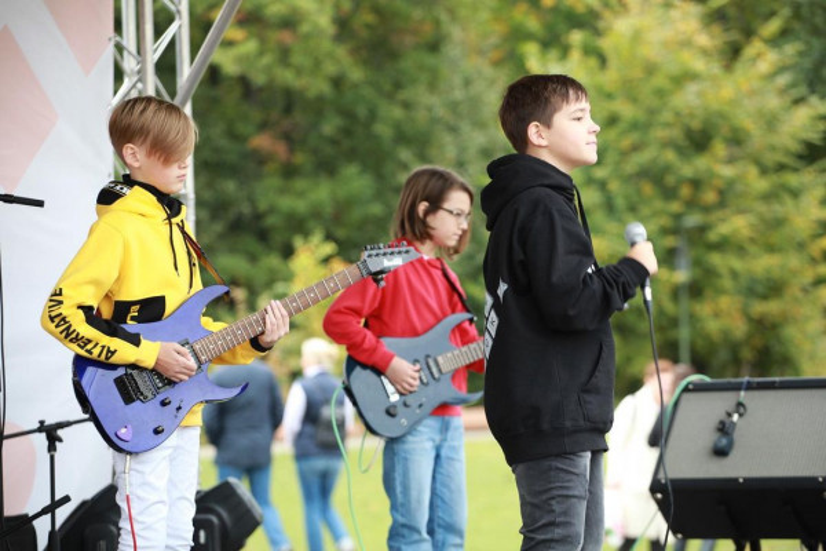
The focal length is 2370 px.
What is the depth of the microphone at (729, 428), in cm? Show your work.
Edges: (738, 400), (717, 457)
Actual span across the line of sight ≈ 24.0 cm
Span in the image = √((738 - 717)² + (457 - 400)²) = 61 px
Distance = focal length · actual span / span in the image = 2370 · 24.0 / 61 = 932.5 cm
